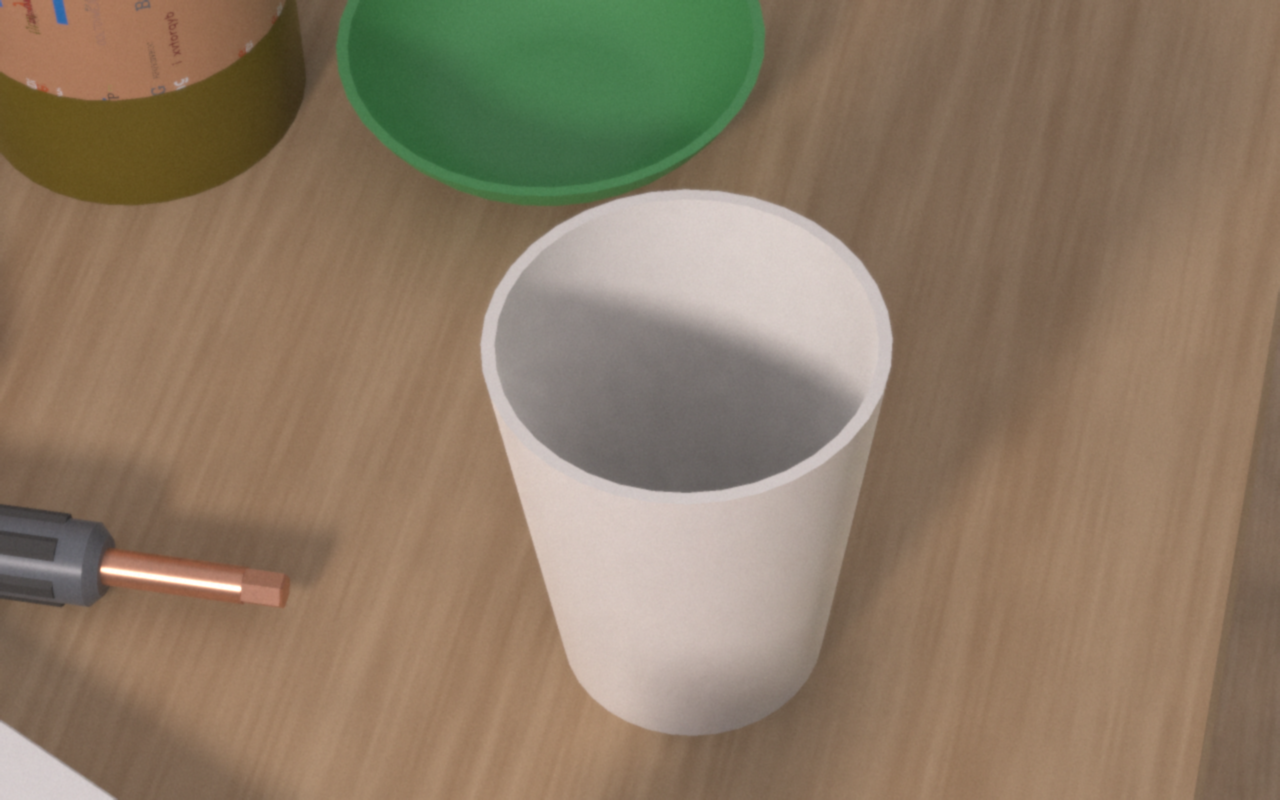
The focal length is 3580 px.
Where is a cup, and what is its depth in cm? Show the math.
Location: (688, 401)
Edges: (641, 194), (790, 698)
Apparent size = √((790 - 641)² + (698 - 194)²) = 526 px
Actual size ≈ 12.6 cm
Depth = focal length × actual size / apparent size = 3580 × 12.6 / 526 = 85.8 cm
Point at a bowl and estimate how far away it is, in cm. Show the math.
Location: (548, 88)
Edges: (350, 103), (744, 103)
Apparent size = 744 - 350 = 394 px
Actual size ≈ 10.2 cm
Depth = focal length × actual size / apparent size = 3580 × 10.2 / 394 = 92.7 cm
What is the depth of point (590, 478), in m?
0.752
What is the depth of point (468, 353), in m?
0.913
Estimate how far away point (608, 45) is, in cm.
97.6
